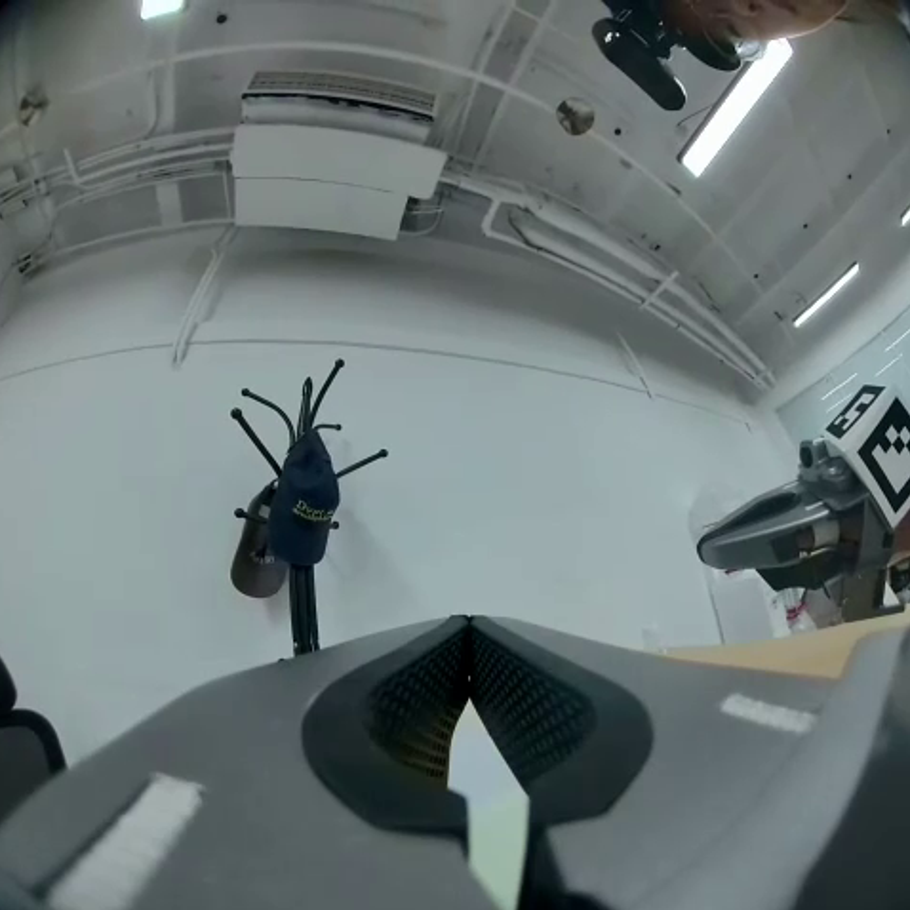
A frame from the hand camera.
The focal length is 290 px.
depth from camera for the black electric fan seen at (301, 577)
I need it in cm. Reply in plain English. The estimated depth of the black electric fan seen at (301, 577) from the camera is 49.9cm.
